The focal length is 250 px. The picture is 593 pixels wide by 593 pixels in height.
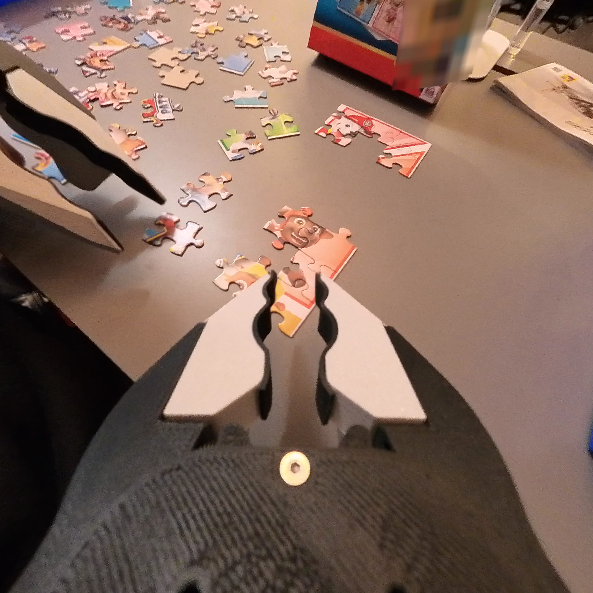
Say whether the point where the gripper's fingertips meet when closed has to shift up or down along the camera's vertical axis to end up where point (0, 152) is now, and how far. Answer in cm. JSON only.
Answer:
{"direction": "up", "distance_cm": 6.4}

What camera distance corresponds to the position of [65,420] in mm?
163

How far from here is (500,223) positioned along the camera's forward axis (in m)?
0.240

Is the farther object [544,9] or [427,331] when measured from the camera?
[544,9]

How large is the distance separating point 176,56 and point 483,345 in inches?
18.64

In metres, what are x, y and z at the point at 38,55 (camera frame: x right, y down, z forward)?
(-0.315, -0.295, 0.304)

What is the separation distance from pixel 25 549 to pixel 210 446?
0.158 m

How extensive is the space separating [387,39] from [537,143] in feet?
0.698

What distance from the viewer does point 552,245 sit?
23.2 centimetres

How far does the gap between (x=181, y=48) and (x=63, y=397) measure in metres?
0.430

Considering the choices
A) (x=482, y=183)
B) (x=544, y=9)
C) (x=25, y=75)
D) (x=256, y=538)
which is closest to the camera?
(x=256, y=538)

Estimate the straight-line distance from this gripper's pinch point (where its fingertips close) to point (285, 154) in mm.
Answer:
173

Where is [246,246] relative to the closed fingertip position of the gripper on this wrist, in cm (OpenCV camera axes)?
(-4.3, -2.8, 6.0)

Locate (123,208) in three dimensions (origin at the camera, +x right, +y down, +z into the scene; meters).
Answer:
(-0.153, -0.078, 0.220)

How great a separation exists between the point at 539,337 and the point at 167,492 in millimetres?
258

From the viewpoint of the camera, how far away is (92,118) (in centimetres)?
17.6

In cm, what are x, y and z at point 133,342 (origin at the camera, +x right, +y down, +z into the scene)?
(-11.4, 3.2, 17.4)

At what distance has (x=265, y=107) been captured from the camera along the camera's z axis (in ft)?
0.953

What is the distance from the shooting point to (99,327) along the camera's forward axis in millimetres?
176

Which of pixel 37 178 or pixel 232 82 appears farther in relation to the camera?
pixel 232 82

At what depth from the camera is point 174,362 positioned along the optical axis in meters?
0.078

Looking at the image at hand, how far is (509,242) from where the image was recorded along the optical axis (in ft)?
0.755

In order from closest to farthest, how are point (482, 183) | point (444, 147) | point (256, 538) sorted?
point (256, 538), point (482, 183), point (444, 147)

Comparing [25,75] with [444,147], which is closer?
[25,75]

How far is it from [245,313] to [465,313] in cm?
18.4

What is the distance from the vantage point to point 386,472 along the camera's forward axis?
0.162ft

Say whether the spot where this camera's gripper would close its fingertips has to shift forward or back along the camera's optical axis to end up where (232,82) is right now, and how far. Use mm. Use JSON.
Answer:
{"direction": "forward", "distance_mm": 155}
